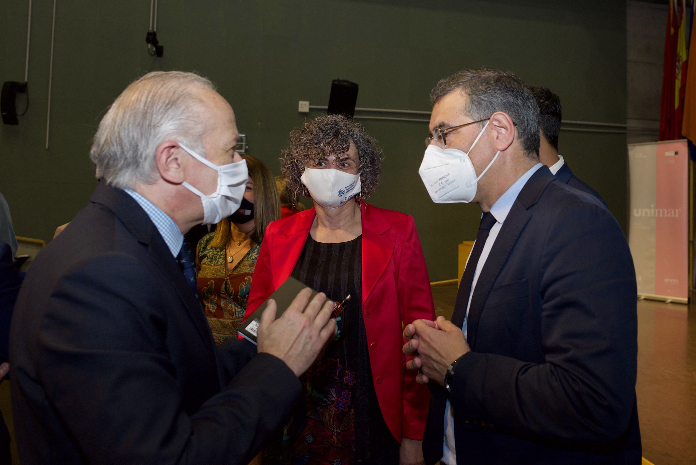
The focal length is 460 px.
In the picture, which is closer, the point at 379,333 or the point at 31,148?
the point at 379,333

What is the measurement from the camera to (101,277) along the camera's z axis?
800mm

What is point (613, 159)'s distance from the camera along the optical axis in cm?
763

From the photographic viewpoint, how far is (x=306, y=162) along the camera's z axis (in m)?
2.12

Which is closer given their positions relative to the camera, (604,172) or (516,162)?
(516,162)

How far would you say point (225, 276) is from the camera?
7.79 ft

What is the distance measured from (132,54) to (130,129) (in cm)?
597

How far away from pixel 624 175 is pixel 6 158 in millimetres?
9193

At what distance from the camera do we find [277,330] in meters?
1.06

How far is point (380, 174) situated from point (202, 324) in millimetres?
1419

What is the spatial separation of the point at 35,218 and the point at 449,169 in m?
6.31

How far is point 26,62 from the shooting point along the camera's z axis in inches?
232

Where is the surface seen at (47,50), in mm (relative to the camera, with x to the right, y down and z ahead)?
(-3861, -2346, 5901)

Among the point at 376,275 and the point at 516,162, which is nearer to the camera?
the point at 516,162

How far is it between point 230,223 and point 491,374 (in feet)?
6.16

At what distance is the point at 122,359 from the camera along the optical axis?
77 cm

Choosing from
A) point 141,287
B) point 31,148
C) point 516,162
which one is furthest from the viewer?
point 31,148

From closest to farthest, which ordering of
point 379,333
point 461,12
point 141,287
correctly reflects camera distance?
1. point 141,287
2. point 379,333
3. point 461,12

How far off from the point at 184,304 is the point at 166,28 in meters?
6.22

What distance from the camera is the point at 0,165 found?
589cm

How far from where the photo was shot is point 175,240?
110 cm

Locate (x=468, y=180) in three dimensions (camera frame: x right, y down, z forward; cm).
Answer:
(37, -16, 141)

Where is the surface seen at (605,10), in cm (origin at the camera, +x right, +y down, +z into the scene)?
(418, -361, 748)
